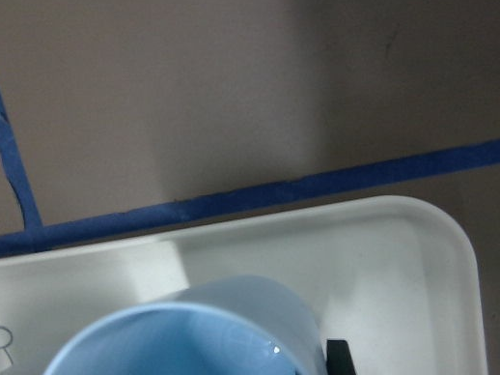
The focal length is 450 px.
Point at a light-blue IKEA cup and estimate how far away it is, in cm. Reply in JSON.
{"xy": [233, 339], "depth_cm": 19.0}
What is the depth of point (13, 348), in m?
0.22
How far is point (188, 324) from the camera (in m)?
0.18
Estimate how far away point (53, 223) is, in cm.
20.5
